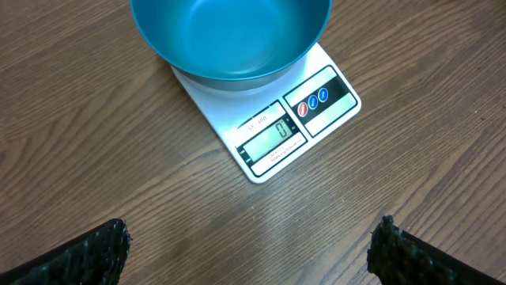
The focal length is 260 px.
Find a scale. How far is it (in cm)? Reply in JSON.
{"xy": [271, 119], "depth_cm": 27.3}
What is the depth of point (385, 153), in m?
0.29
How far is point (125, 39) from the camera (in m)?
0.31
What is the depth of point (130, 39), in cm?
31.0
